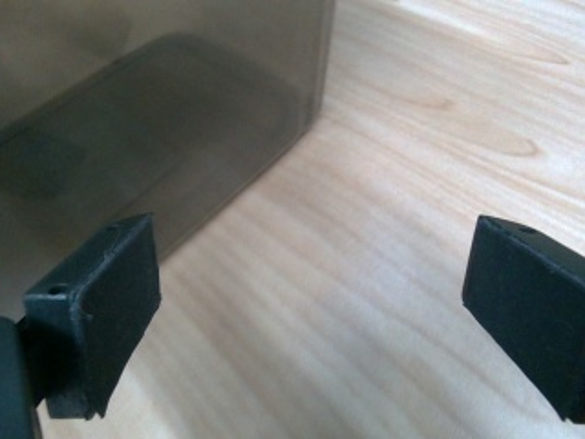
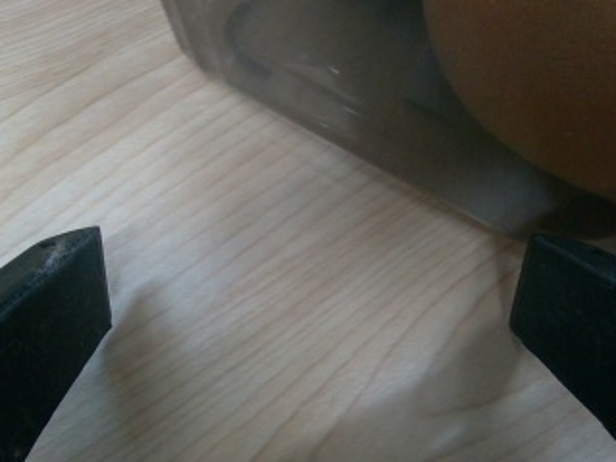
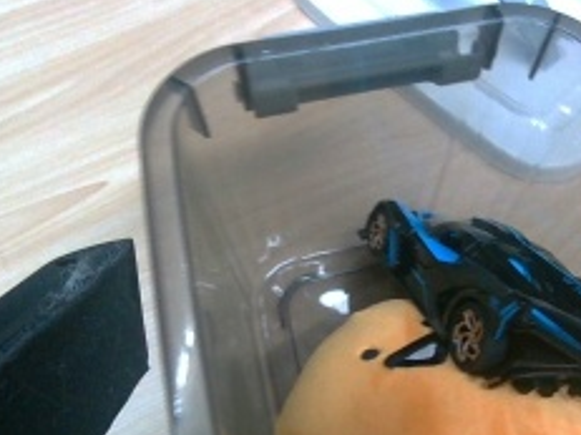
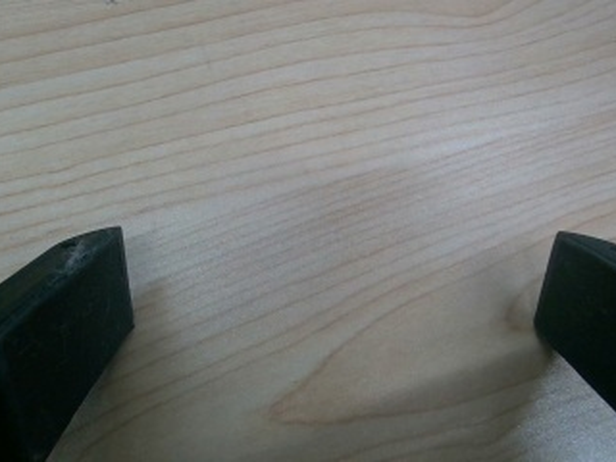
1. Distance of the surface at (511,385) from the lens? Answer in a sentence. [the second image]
Looking through the camera, the surface at (511,385) is about 97 millimeters away.
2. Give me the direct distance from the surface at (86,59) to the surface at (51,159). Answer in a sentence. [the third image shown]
The 3D distance between the surface at (86,59) and the surface at (51,159) comes to 80 millimeters.
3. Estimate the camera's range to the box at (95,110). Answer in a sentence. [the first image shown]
The box at (95,110) is at a depth of 99 millimeters.
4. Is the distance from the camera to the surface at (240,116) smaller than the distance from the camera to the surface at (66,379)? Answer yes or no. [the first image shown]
No
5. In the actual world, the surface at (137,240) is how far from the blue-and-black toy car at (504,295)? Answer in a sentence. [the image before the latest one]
From the surface at (137,240) to the blue-and-black toy car at (504,295) it is 207 millimeters.
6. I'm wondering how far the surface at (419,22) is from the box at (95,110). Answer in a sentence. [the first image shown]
Between the box at (95,110) and the surface at (419,22), the distance is 194 millimeters.
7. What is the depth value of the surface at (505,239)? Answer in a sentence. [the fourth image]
The depth of the surface at (505,239) is 106 millimeters.
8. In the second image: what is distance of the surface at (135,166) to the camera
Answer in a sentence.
The distance between the lens and the surface at (135,166) is 113 millimeters.
